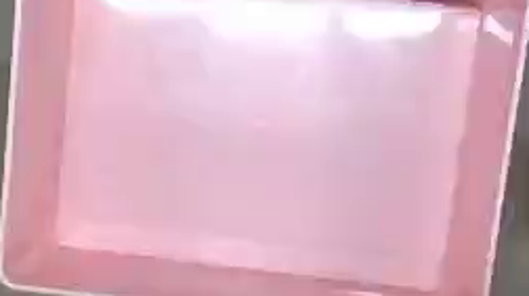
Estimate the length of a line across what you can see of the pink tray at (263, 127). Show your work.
True size ≈ 32.2 cm
Edge pixels: (11, 102), (506, 157)
Size in the image = √((506 − 11)² + (157 − 102)²) = 498 px
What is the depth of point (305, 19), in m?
0.597
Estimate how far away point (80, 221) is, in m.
0.628
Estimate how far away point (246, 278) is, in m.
0.604
